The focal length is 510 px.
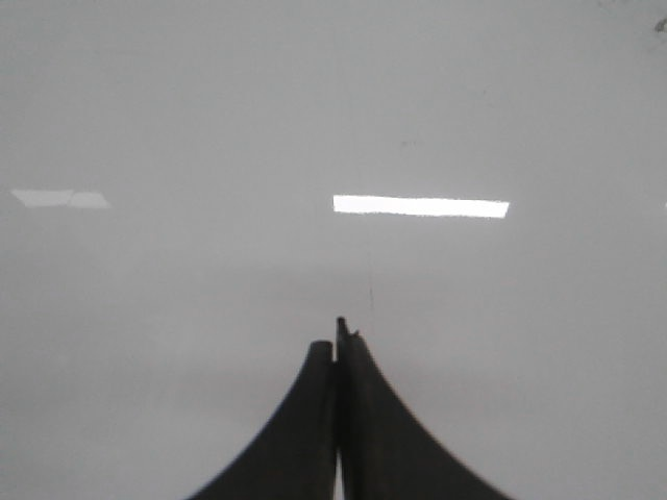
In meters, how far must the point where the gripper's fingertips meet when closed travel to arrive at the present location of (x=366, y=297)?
0.203

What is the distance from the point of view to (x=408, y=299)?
0.316 meters

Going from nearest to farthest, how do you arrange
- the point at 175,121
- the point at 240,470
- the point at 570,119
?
the point at 240,470 → the point at 570,119 → the point at 175,121

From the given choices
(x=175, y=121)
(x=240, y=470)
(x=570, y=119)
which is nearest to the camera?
(x=240, y=470)

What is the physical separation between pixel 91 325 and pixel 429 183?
9.23 inches

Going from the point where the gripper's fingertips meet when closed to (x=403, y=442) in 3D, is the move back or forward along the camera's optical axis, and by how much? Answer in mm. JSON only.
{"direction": "back", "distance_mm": 43}

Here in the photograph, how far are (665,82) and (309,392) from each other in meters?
0.315

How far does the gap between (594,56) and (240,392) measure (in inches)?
11.65

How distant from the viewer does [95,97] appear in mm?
336

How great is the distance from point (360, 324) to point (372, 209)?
0.072 m

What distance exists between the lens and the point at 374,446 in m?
0.073

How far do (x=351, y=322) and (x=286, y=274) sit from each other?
2.00 inches

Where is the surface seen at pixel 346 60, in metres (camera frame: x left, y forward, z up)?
(-0.010, 0.320, 0.110)

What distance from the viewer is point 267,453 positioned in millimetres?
72

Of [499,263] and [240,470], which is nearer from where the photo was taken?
[240,470]

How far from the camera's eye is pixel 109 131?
0.335 metres

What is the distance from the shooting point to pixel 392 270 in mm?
316

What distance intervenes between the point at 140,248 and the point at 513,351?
241 millimetres

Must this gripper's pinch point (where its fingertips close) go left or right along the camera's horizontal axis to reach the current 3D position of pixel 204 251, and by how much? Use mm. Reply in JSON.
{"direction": "left", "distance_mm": 83}

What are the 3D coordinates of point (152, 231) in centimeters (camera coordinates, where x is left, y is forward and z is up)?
(11.4, 33.1, 0.4)

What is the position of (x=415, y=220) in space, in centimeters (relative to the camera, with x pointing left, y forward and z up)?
(-5.2, 31.5, 1.1)

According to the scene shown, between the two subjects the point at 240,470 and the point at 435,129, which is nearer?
the point at 240,470

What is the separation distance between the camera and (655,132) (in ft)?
0.994

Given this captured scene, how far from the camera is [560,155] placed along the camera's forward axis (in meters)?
0.308

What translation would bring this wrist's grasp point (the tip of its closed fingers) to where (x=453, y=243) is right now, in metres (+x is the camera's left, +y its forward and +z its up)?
(-0.072, 0.197, 0.029)

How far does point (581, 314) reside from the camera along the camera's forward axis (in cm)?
30.7
